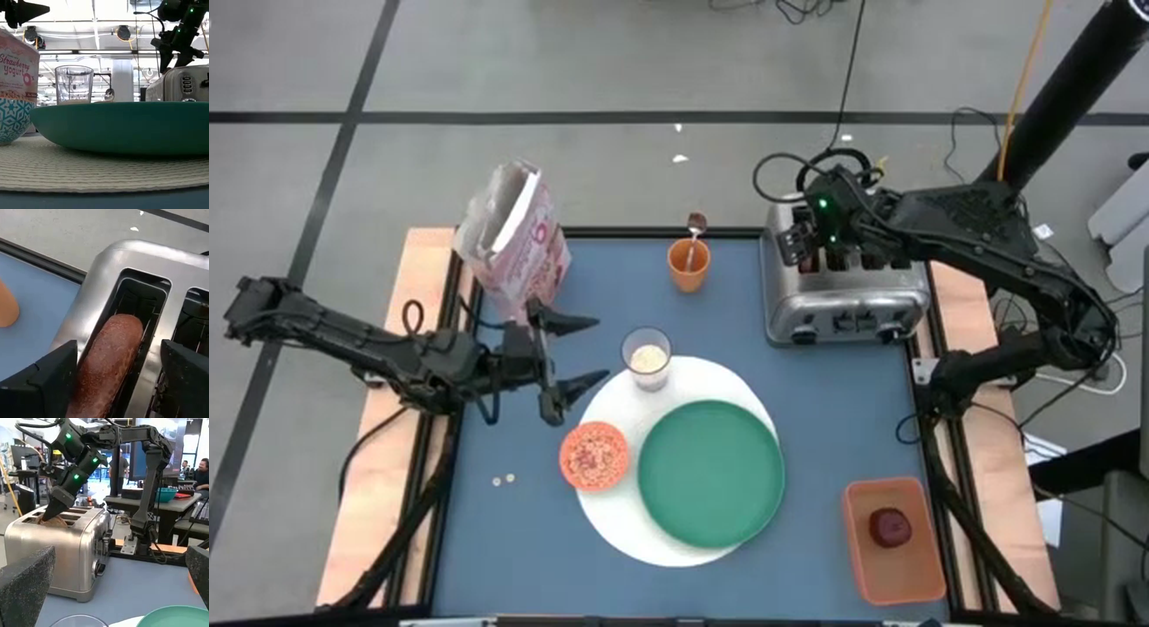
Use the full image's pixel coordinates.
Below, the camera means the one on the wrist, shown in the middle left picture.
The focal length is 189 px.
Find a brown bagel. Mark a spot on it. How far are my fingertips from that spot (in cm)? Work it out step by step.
Where the fingertips would meet: pixel (118, 346), depth ≈ 10.9 cm
Brown bagel: pixel (108, 363), depth ≈ 9.8 cm
Ahead = object depth − fingertip depth = 9.8 − 10.9 = -1.1 cm
Right of the fingertips ≈ -0.6 cm
Down from the fingertips ≈ 0.7 cm
Total distance = √(ahead² + right² + down²) = √((-1.1)² + (-0.6)² + 0.7²) = 1.4 cm
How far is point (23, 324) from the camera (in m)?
0.318
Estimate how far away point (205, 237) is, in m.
1.345
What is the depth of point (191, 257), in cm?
12.2
